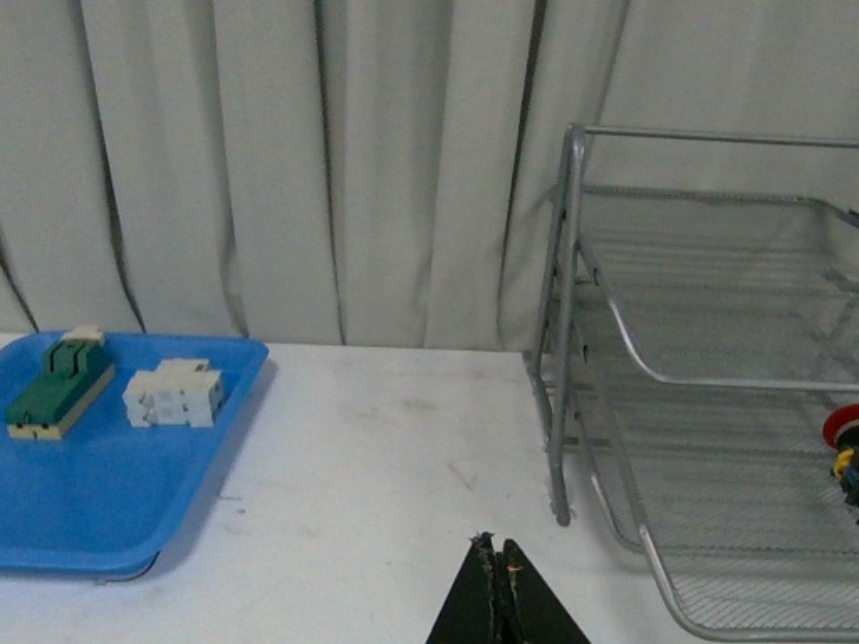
- What's the actual width across the white block at (175, 396), in meters? A rough figure will do.
- 0.08m
- What's the actual width across the green block at (61, 389), in meters? A rough figure will do.
- 0.06m
- Where along the depth axis is the white block at (175, 396), counting from the camera, in meters? A rough figure will do.
- 0.59m
